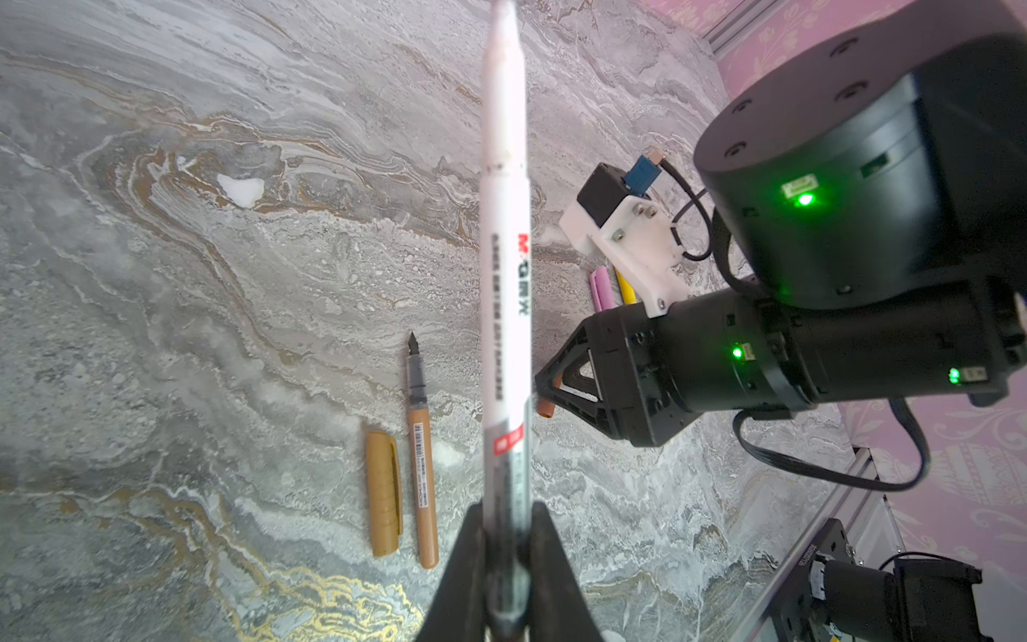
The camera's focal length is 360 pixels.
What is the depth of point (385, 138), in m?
0.255
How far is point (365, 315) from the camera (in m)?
0.219
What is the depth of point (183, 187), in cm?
18.6
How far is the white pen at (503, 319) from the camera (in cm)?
7.2
